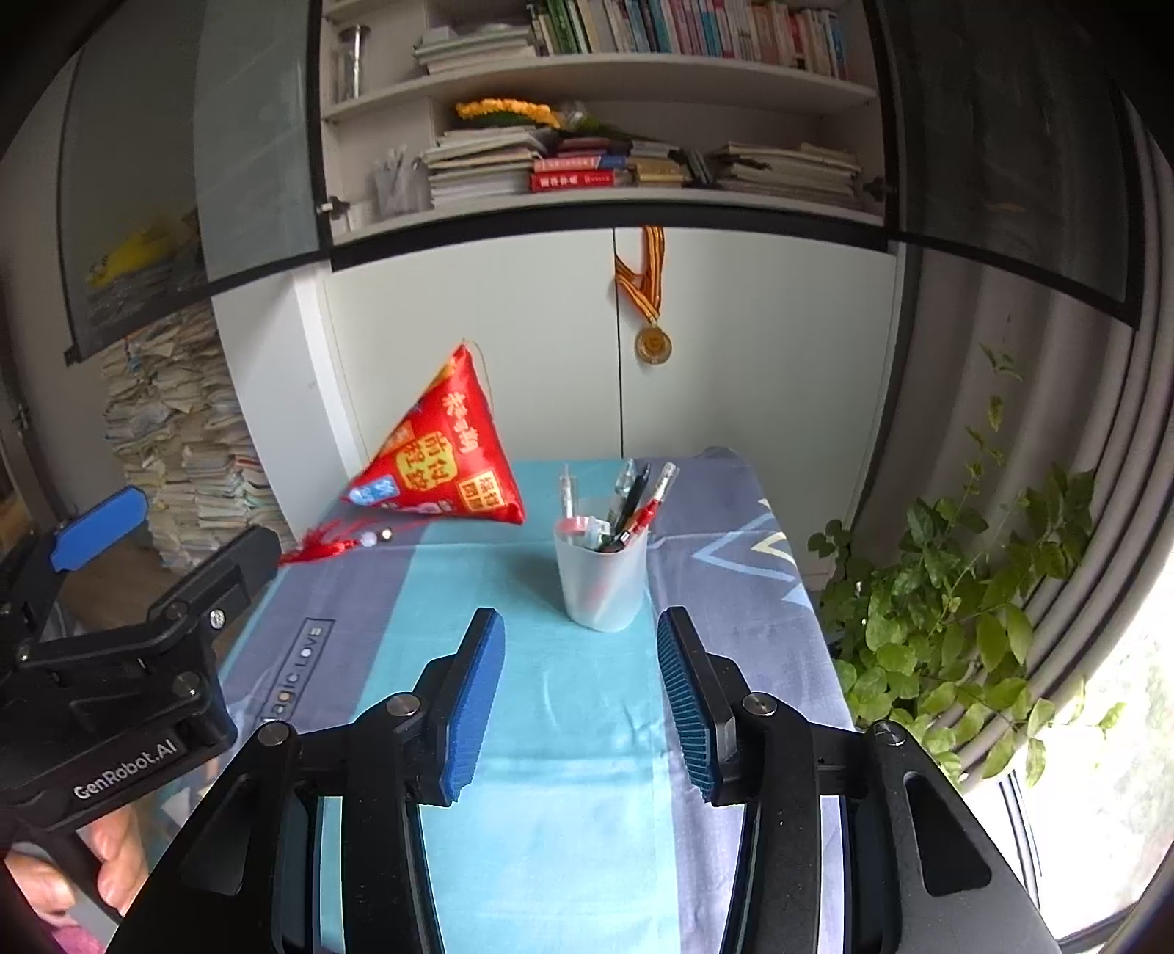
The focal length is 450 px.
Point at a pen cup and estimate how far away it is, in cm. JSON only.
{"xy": [605, 588], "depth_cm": 35.2}
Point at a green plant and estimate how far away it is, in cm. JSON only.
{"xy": [935, 630], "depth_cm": 45.9}
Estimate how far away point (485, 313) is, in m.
0.702
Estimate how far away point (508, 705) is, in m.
0.326
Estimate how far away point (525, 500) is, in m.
0.556
